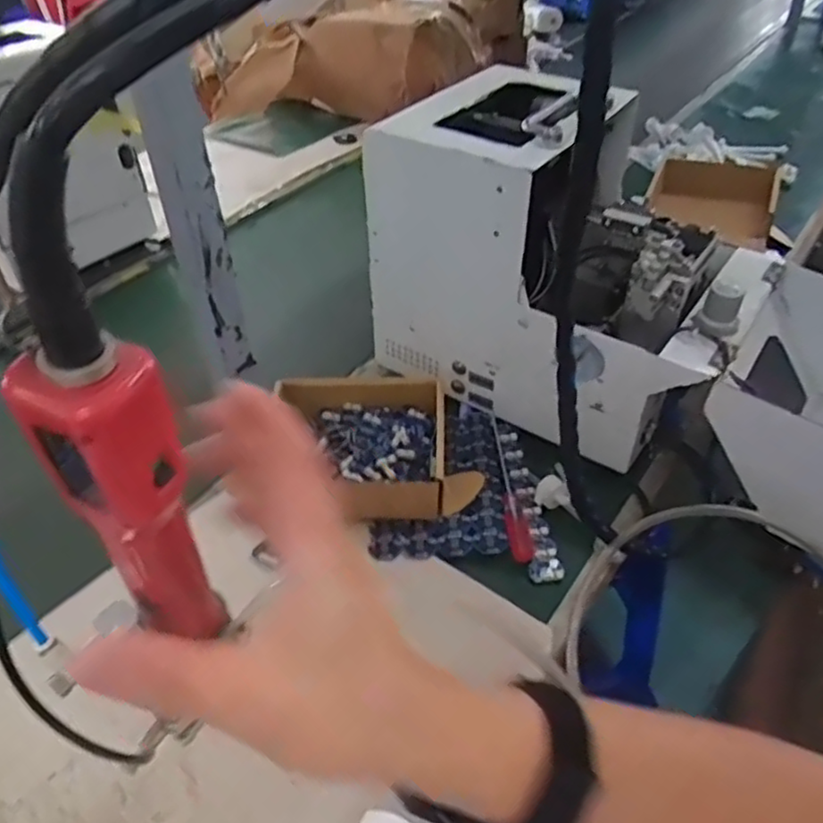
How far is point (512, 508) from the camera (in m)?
0.632
